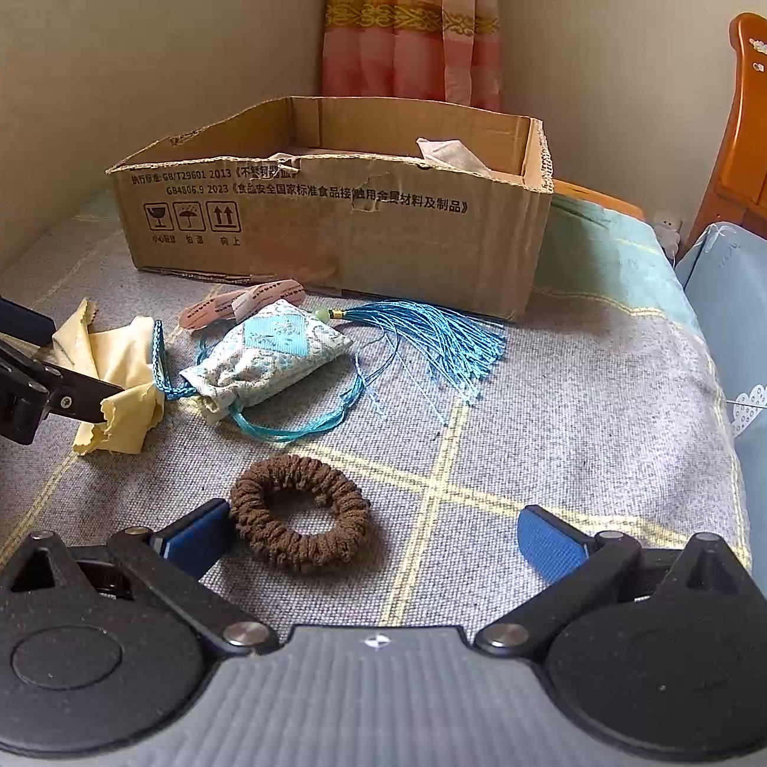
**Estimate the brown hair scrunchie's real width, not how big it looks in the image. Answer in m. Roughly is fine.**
0.05 m

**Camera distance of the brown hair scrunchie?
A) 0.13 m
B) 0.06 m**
A) 0.13 m

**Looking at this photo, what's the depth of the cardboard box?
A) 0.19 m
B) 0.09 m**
A) 0.19 m

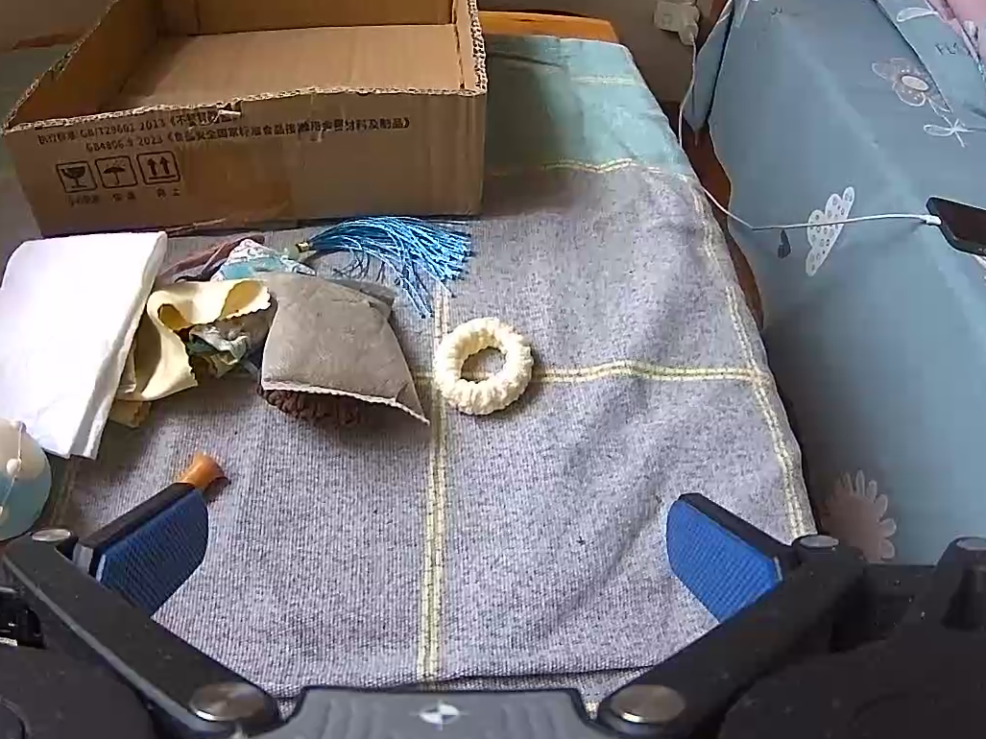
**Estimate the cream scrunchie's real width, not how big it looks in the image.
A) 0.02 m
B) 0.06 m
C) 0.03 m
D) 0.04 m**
D) 0.04 m

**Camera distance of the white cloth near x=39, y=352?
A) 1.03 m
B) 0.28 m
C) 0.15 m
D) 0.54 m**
B) 0.28 m

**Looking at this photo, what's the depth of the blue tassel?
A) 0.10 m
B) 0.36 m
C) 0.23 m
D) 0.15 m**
B) 0.36 m

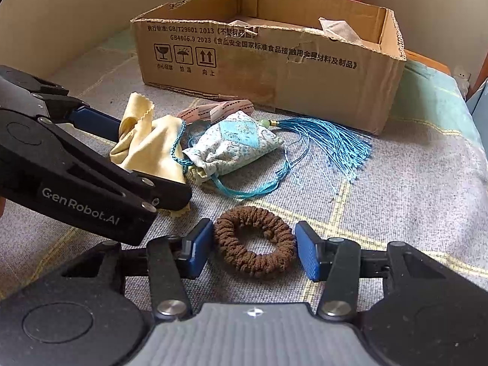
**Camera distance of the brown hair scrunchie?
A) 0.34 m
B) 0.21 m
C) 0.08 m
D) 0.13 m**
D) 0.13 m

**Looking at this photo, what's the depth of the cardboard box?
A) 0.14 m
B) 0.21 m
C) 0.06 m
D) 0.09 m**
B) 0.21 m

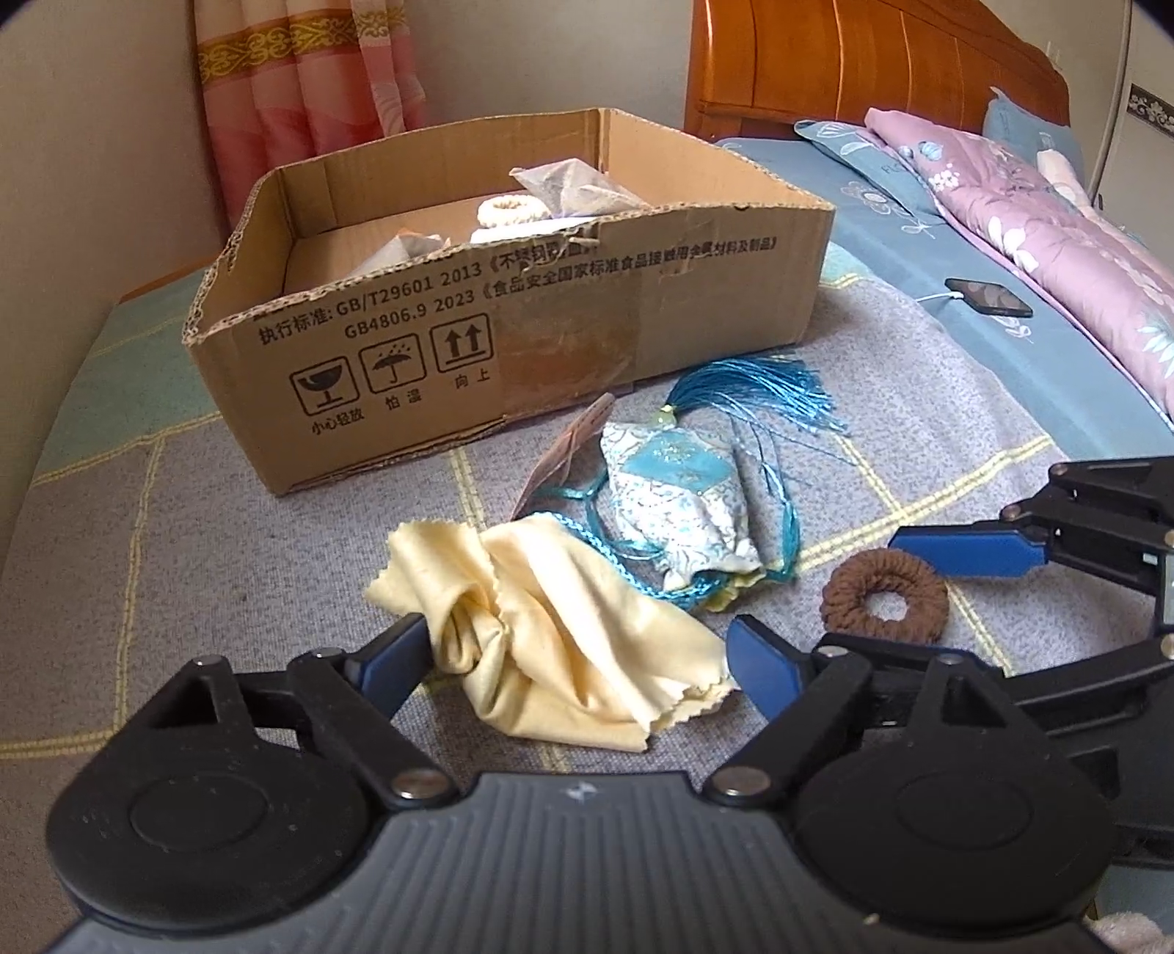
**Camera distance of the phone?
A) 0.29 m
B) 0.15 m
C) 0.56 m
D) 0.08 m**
C) 0.56 m

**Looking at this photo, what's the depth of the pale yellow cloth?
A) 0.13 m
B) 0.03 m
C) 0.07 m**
A) 0.13 m

